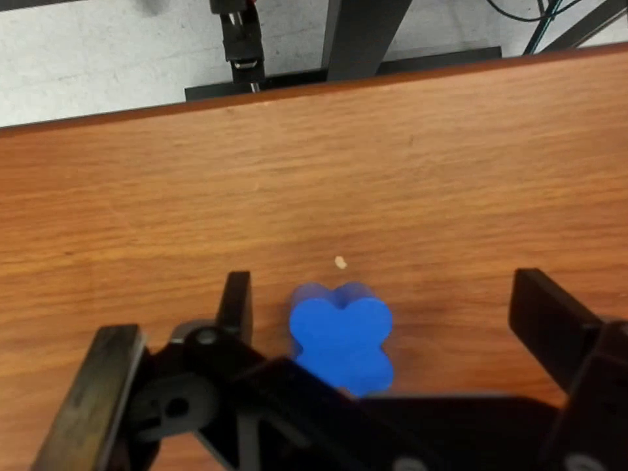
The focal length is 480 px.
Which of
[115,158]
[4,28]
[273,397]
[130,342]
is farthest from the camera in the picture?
[4,28]

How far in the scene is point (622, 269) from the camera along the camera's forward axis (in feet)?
0.71

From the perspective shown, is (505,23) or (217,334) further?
(505,23)

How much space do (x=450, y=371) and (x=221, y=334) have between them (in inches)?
5.47

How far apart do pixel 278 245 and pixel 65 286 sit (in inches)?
3.87

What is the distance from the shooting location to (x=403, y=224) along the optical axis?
0.706 feet

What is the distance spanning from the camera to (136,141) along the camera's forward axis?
0.689 feet

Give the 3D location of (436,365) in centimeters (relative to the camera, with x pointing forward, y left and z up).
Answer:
(21.9, -5.5, -5.9)

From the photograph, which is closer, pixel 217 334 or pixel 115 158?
pixel 217 334

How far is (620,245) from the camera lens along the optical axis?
0.22 metres

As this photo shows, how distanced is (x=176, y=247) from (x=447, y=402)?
15.0cm

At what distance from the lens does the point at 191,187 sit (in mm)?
212

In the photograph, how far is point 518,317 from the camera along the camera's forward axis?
159 mm

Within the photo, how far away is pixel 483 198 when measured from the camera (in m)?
0.21

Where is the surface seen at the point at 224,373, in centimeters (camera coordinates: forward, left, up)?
(10.0, 1.9, -2.9)

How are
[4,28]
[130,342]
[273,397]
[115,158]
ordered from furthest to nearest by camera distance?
[4,28] > [115,158] > [130,342] > [273,397]

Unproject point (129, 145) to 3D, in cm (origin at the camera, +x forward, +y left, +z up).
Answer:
(21.0, 8.2, 4.0)

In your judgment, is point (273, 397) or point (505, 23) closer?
point (273, 397)

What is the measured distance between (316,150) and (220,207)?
5.0 cm

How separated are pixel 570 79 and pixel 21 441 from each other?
296mm

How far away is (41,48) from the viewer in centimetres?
90.5

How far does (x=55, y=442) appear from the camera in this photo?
80 millimetres
